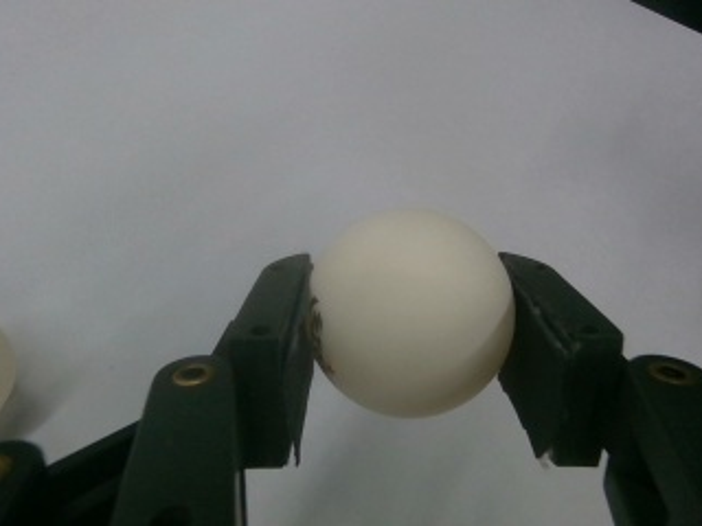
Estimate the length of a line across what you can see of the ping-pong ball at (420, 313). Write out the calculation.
Real size ≈ 3.1 cm
Edge pixels: (314, 313), (512, 313)
Size in the image = 512 - 314 = 198 px
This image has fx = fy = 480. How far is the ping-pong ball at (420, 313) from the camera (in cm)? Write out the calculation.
Depth = focal length * real size / size in the image = 480 * 3.1 / 198 = 7.5 cm
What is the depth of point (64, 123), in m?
0.211
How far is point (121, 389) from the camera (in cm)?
15.4
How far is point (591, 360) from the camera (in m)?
0.062
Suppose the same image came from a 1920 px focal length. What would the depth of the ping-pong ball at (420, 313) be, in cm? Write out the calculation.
Depth = focal length * real size / size in the image = 1920 * 3.1 / 198 = 30.1 cm
